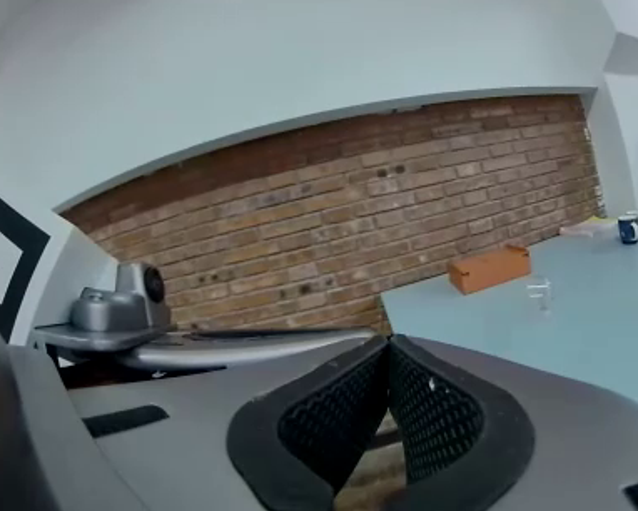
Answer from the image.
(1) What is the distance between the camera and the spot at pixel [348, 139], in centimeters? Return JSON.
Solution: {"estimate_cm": 87.5}
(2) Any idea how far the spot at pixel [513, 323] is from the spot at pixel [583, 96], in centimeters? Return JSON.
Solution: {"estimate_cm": 128.3}
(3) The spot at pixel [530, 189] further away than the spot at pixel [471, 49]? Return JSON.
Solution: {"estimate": true}
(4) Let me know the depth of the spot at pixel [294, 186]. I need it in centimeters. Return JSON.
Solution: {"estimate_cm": 92.8}
